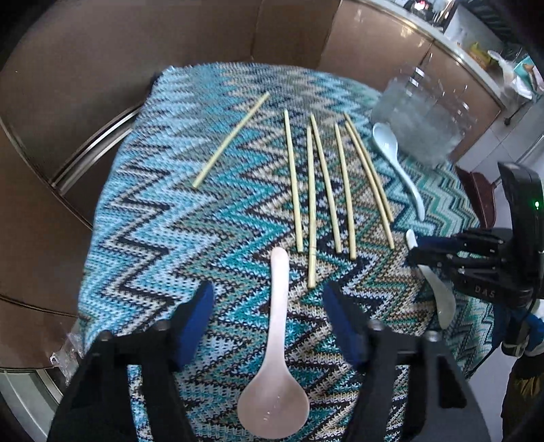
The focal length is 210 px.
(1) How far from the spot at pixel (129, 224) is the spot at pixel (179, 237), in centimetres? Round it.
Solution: 5 centimetres
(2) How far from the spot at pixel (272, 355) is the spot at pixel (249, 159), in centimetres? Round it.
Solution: 18 centimetres
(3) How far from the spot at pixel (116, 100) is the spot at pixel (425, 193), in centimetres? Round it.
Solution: 51 centimetres
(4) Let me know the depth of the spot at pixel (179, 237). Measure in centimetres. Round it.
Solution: 16 centimetres
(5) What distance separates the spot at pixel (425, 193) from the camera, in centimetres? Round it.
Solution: 24 centimetres
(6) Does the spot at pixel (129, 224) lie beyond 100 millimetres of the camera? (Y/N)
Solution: Y
